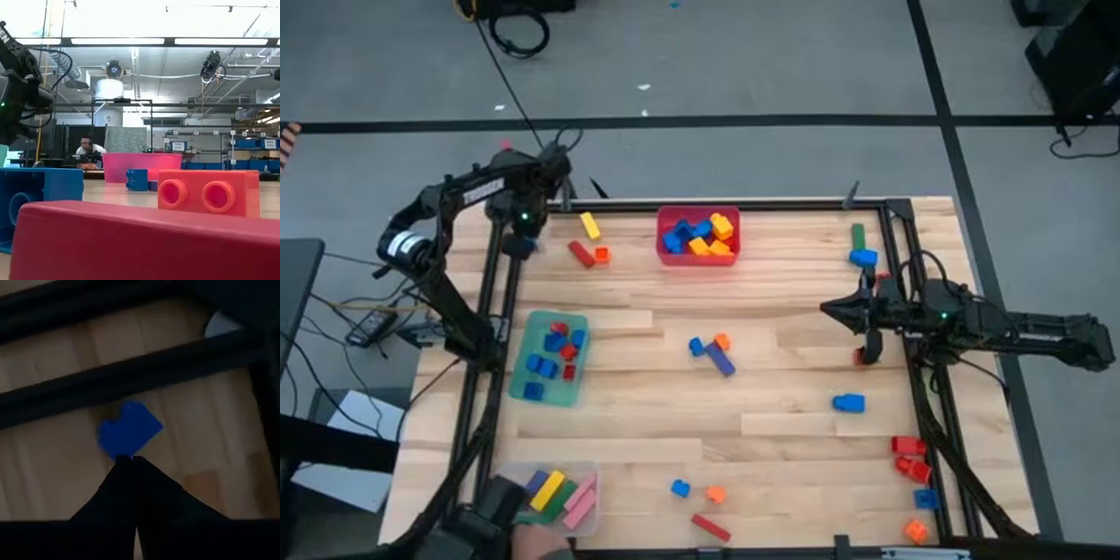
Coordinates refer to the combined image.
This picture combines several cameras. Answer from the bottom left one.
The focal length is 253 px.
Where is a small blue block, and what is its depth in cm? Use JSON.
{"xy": [128, 430], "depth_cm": 13.8}
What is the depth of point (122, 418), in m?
0.14
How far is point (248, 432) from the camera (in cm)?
16.5
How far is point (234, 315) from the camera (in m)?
0.14
